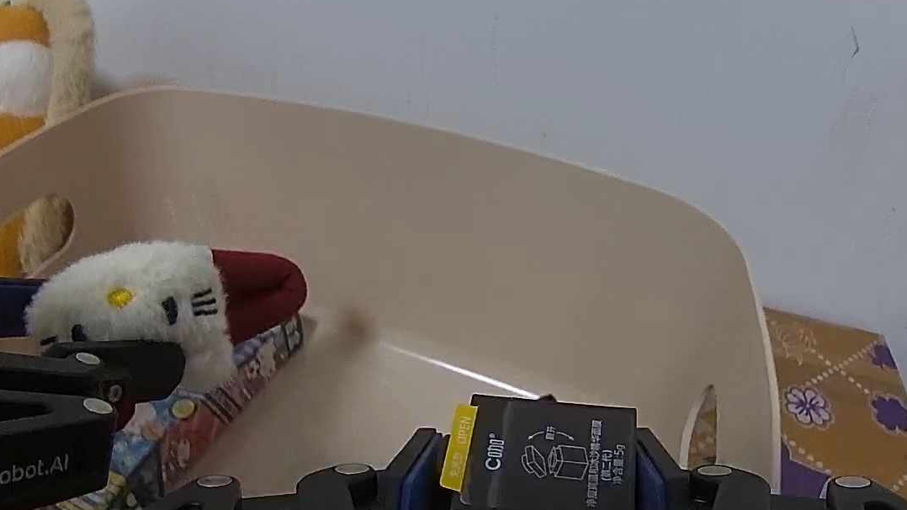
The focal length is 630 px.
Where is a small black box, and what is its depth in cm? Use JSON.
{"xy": [549, 483], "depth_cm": 11.8}
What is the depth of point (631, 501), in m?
0.115
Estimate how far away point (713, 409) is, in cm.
20.2
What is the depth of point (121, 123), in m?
0.245
